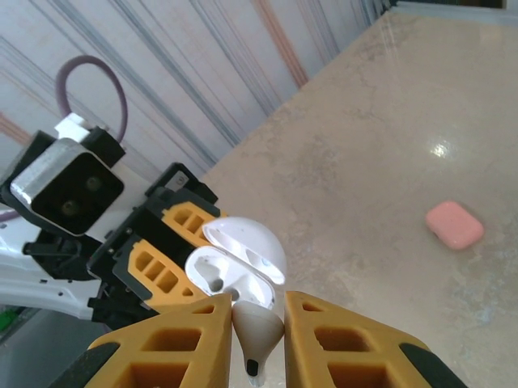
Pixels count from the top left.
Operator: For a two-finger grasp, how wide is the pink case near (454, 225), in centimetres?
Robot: 5.8 centimetres.
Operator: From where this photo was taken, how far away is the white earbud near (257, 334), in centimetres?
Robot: 9.2 centimetres.
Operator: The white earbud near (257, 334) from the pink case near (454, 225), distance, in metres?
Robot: 0.365 metres.
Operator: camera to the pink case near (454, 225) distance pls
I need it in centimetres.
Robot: 37.4 centimetres.
